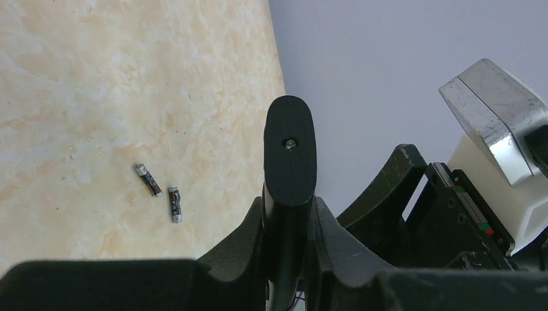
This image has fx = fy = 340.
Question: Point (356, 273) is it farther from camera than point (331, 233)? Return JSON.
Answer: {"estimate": false}

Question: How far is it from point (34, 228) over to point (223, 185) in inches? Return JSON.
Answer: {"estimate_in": 10.8}

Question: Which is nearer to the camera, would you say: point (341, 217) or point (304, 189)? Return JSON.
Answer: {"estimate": "point (304, 189)"}

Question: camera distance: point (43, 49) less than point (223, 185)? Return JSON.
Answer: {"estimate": true}

